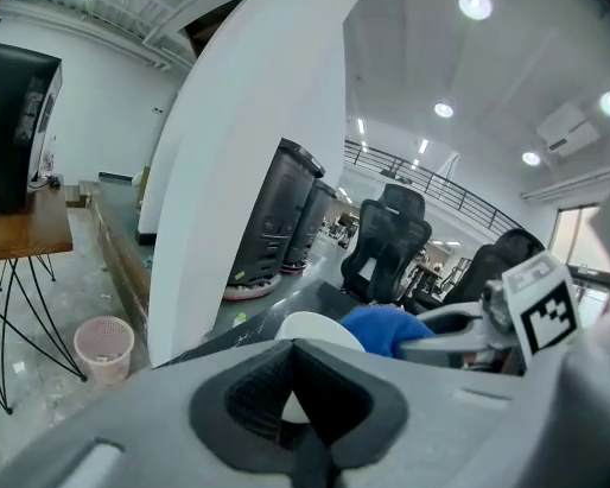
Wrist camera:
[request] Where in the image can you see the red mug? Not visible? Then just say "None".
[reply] None
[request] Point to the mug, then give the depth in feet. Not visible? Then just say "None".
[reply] (315,327), 0.5 ft
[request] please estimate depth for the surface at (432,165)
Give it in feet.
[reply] Along the camera's viewing axis, the surface at (432,165) is 18.9 ft out.
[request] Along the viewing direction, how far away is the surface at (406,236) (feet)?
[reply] The surface at (406,236) has a depth from the camera of 3.5 ft.
